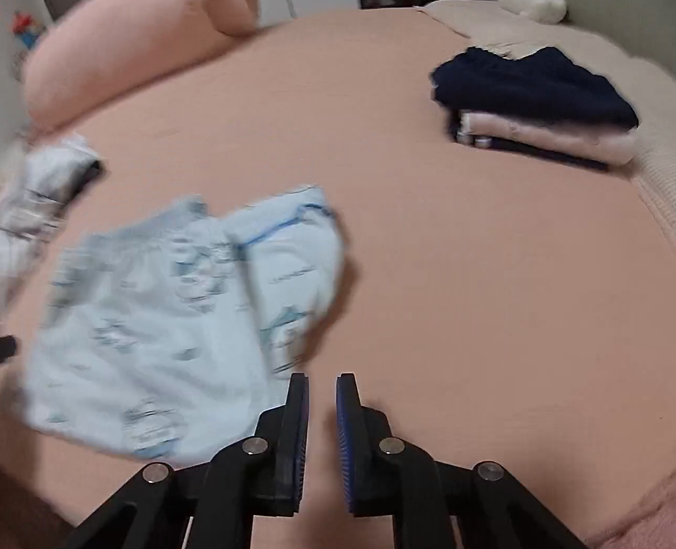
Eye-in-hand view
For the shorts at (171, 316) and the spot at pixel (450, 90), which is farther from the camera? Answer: the spot at pixel (450, 90)
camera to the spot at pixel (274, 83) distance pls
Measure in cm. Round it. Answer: roughly 43 centimeters
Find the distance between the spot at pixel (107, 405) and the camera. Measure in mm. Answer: roughly 146 millimeters
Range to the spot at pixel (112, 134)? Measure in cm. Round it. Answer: roughly 48 centimeters
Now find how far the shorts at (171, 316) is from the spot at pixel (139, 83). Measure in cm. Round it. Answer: roughly 86 centimeters
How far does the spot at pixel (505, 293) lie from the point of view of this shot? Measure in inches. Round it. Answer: roughly 7 inches
